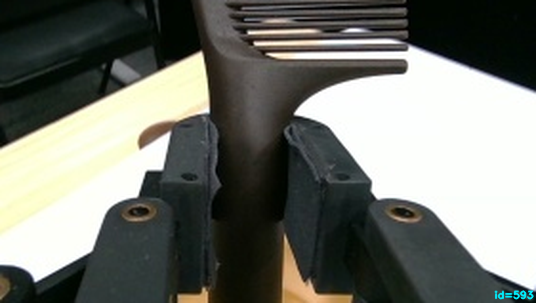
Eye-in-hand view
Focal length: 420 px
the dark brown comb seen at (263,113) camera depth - 9.8 cm
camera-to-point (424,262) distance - 6.4 cm
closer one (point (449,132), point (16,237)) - Point (16,237)
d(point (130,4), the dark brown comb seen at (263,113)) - 102.8 cm
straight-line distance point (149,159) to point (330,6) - 20.6 cm
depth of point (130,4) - 99.9 cm
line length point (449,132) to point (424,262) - 29.4 cm
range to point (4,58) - 75.6 cm
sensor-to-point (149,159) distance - 27.9 cm
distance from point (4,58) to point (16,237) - 69.4 cm
